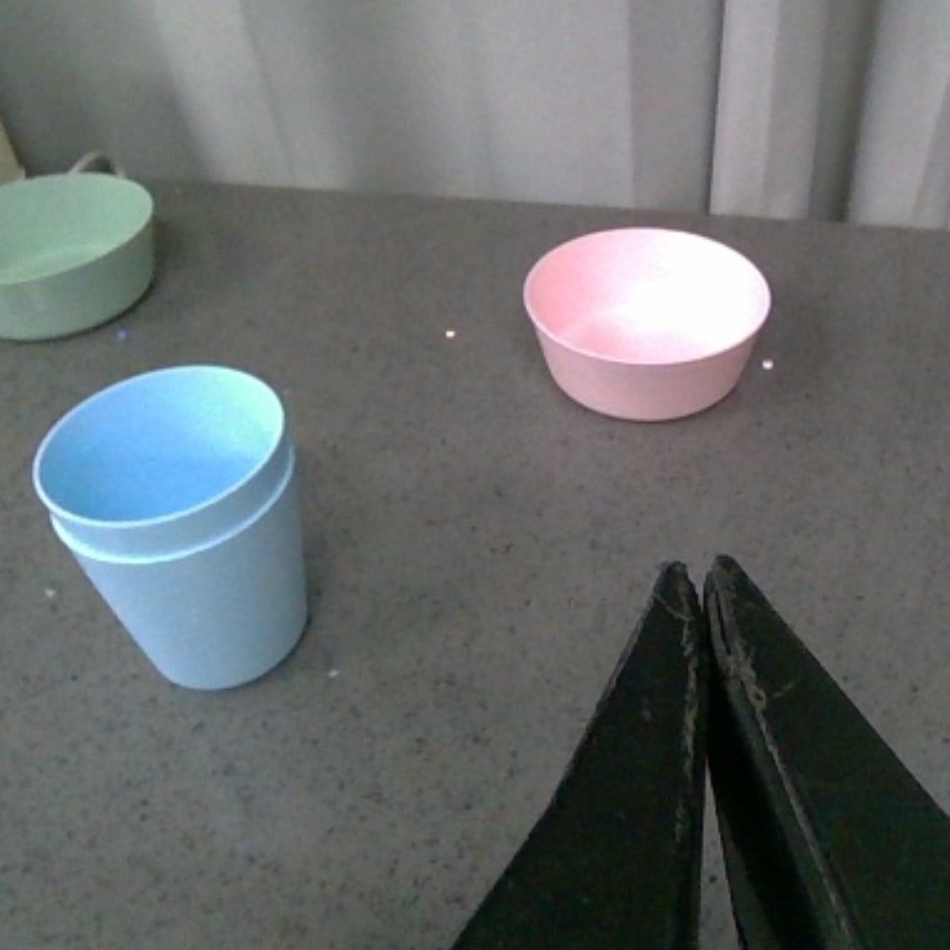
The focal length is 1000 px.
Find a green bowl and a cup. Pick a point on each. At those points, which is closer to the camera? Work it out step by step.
Green bowl: at (26, 283), depth ≈ 50.2 cm
Cup: at (163, 477), depth ≈ 36.3 cm
Compare the depths: 36.3 < 50.2
Answer: cup
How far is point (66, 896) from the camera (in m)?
0.299
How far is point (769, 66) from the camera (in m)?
0.572
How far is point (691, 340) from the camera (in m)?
0.527
